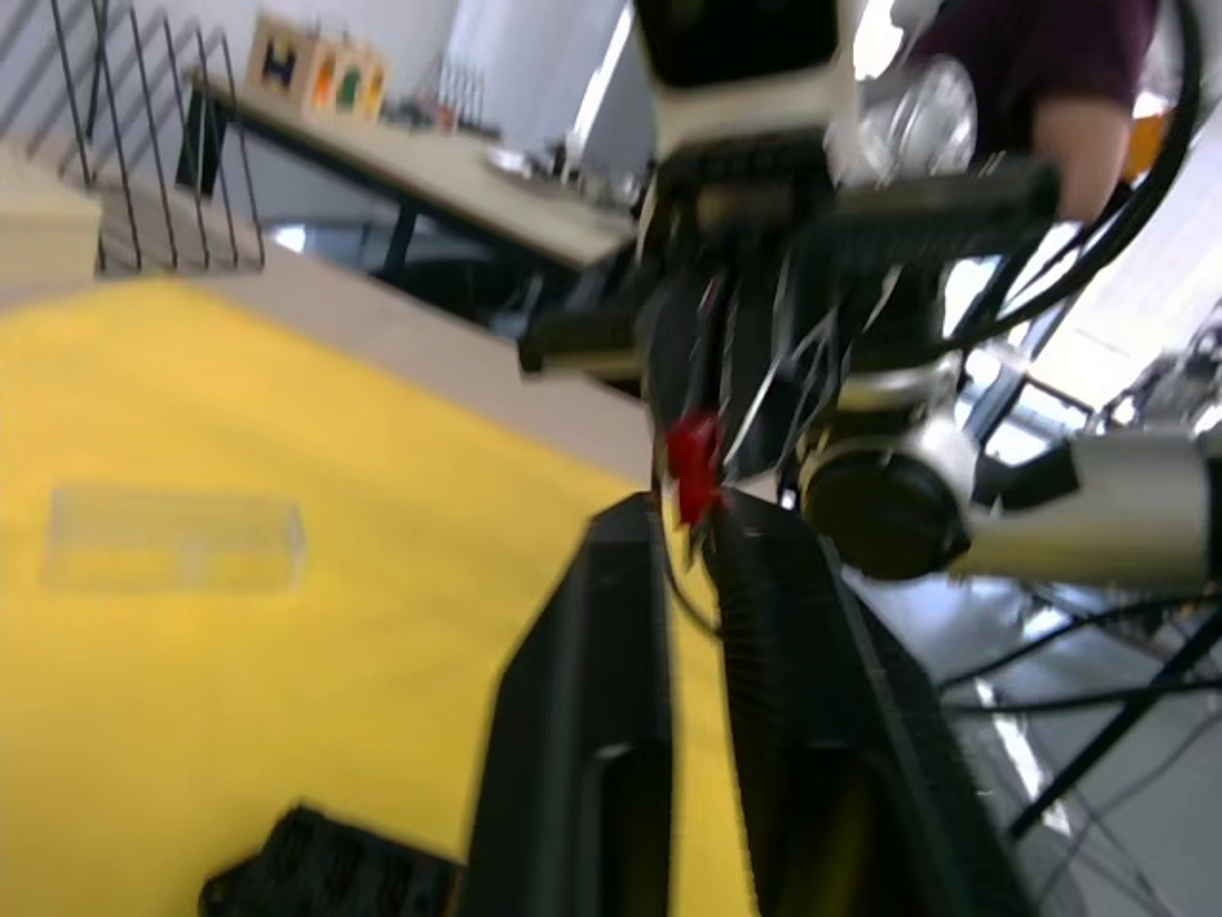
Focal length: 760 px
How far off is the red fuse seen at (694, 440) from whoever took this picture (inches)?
3.8 in.

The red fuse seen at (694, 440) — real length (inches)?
0.6 in.

